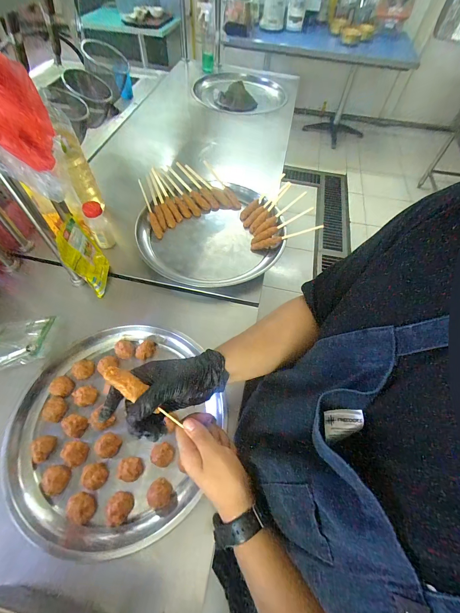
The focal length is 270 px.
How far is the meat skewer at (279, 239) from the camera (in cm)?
77.4
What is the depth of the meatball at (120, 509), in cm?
44.8
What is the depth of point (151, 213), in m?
0.810
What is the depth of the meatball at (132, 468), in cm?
47.7
